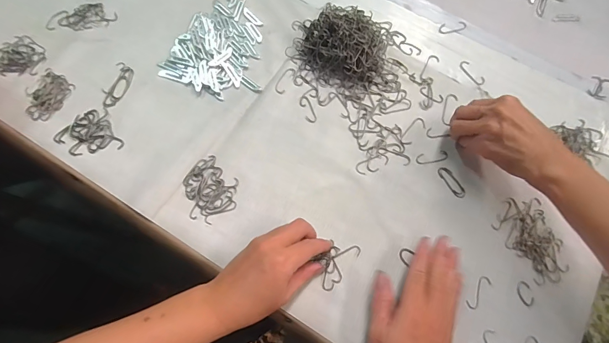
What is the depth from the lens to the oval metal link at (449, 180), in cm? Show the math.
Edge pixels: (440, 167), (463, 197)
Real span across the line of sight ≈ 4.8 cm
Apparent span = √((463 - 440)² + (197 - 167)²) = 38 px
Focal length ≈ 360 px
Distance from the camera = focal length × real span / apparent span = 360 × 4.8 / 38 = 45.5 cm
